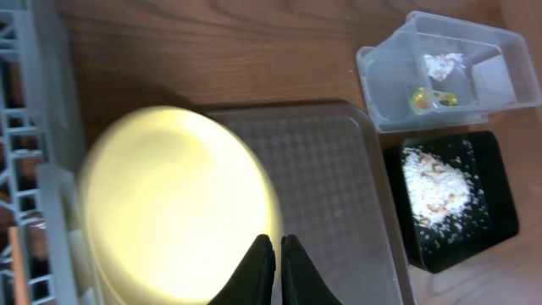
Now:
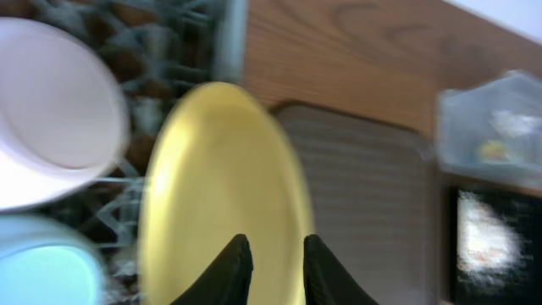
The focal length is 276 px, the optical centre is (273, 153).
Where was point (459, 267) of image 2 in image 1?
[420, 225]
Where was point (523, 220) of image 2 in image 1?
[472, 156]
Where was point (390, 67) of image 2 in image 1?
[295, 40]
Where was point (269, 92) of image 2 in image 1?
[155, 107]
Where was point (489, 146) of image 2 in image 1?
[420, 93]
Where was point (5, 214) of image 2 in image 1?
out of view
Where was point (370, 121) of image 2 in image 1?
[286, 105]
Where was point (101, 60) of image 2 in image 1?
out of view
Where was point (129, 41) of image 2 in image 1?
out of view
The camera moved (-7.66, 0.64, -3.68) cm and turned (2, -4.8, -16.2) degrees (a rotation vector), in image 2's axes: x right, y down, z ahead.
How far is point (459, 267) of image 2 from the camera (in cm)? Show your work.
In image 1: (420, 225)
Lens distortion: small
Without the rotation = (420, 225) rotated by (-2, 4.8, 16.2) degrees = (423, 283)
Shift in x = 423 - 459 = -36 px
Pixels from centre = 423 - 273 = 150 px
Depth = (focal length * move right - pixels from centre * move ahead) / shift = (276 * (-7.66) - 150 * (-3.68)) / (-36) = (-2114.16 - (-552)) / (-36) = -1562.16 / (-36) = 43.4 cm
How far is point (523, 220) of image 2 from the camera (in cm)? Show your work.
In image 1: (472, 156)
Lens distortion: small
Without the rotation = (472, 156) rotated by (-2, 4.8, 16.2) degrees = (499, 229)
Shift in x = 499 - 523 = -24 px
Pixels from centre = 499 - 273 = 226 px
Depth = (focal length * move right - pixels from centre * move ahead) / shift = (276 * (-7.66) - 226 * (-3.68)) / (-24) = (-2114.16 - (-831.68)) / (-24) = -1282.48 / (-24) = 53.4 cm
